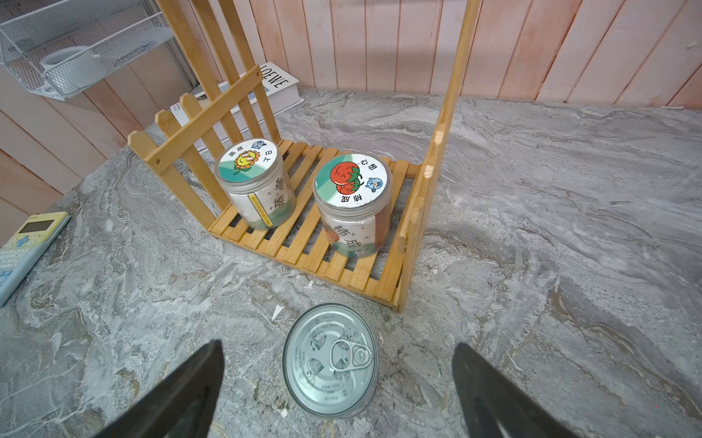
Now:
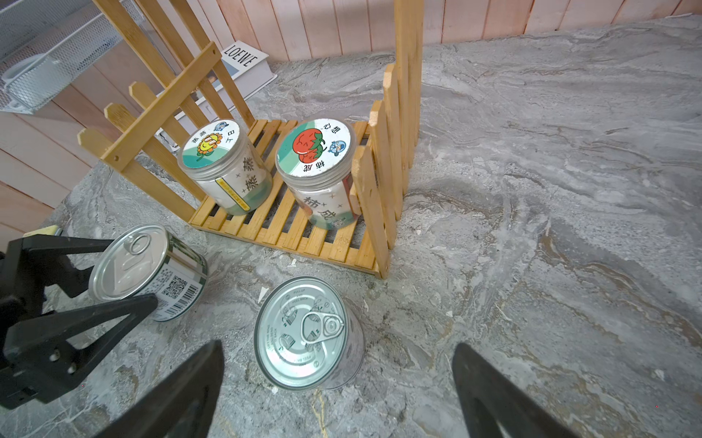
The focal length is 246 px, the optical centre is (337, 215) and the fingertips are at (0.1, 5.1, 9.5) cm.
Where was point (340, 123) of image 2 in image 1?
[377, 161]
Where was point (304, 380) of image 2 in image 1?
[331, 408]
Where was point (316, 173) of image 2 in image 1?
[354, 205]
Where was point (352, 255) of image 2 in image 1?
[371, 285]
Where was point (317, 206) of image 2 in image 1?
[346, 235]
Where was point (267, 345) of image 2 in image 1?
[295, 367]
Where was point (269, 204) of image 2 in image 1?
[291, 224]
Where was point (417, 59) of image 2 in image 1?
[452, 115]
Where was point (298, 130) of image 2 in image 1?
[336, 161]
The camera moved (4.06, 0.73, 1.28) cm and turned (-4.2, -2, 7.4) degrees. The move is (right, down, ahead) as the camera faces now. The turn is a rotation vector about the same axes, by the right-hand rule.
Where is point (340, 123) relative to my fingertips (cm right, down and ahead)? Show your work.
Same point in image 1: (377, 161)
Lens distortion: small
With the camera's turn undone = (377, 161) rotated by (4.2, 2, -7.4) degrees = (378, 136)
Disparity in x = 378 - 340 = 38 px
Pixels from centre = 378 - 337 = 41 px
Depth = (focal length * move right - pixels from centre * move ahead) / disparity = (246 * 4.06 - 41 * 1.28) / 38 = (998.76 - 52.48) / 38 = 946.28 / 38 = 24.9 cm
Right of the camera ~ 0.4 cm
Down from the camera ~ -8.7 cm
Offset = (right, down, depth) - fingertips = (0.4, -8.7, 24.9) - (0.1, 5.1, 9.5) = (0.3, -13.8, 15.4) cm
Is that point where the fingertips would close? no
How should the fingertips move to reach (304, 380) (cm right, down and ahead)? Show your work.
Same point in image 1: (331, 408)
Lens distortion: small
With the camera's turn undone = (331, 408) rotated by (4.2, 2, -7.4) degrees = (362, 379)
Disparity in x = 362 - 304 = 58 px
Pixels from centre = 362 - 337 = 25 px
Depth = (focal length * move right - pixels from centre * move ahead) / disparity = (246 * 4.06 - 25 * 1.28) / 58 = (998.76 - 32) / 58 = 966.76 / 58 = 16.7 cm
Right of the camera ~ -2.2 cm
Down from the camera ~ 10.5 cm
Offset = (right, down, depth) - fingertips = (-2.2, 10.5, 16.7) - (0.1, 5.1, 9.5) = (-2.3, 5.4, 7.2) cm
Is that point where the fingertips would close? no
